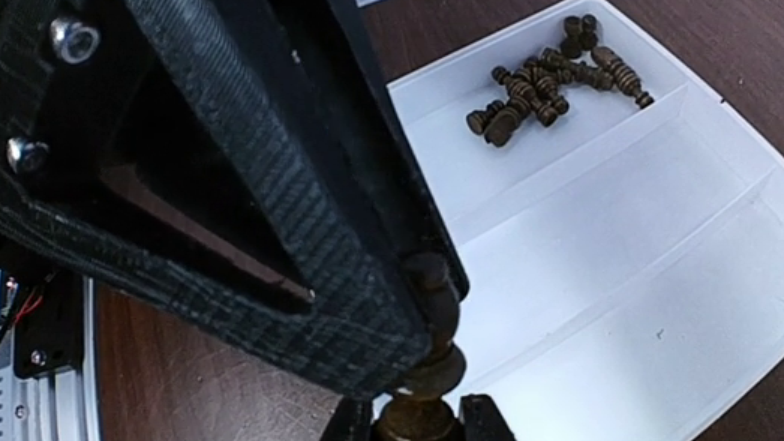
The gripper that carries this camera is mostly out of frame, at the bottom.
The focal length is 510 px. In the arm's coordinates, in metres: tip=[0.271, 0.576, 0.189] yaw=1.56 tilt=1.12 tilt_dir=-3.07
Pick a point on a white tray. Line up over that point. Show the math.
White tray: at (651, 257)
Where the gripper would land: (415, 420)
Gap right in the picture ≈ 0.112 m
Gap up in the picture ≈ 0.105 m
Picture right, in the arm's axes = (cos(yaw), sin(yaw)) = (cos(1.56), sin(1.56)) = (0.011, 1.000)
Picture up, in the arm's axes = (-sin(yaw), cos(yaw)) = (-1.000, 0.011)
Move = gap right · picture right + gap up · picture up = 0.112 · (0.011, 1.000) + 0.105 · (-1.000, 0.011) = (-0.104, 0.113) m
Target = tip + move = (0.271, 0.576) + (-0.104, 0.113) = (0.167, 0.689) m
Length of the move = √((-0.104)² + 0.113²) = 0.154 m
Lined up before the move (within 0.02 m)? 0.154 ≥ 0.02, so no
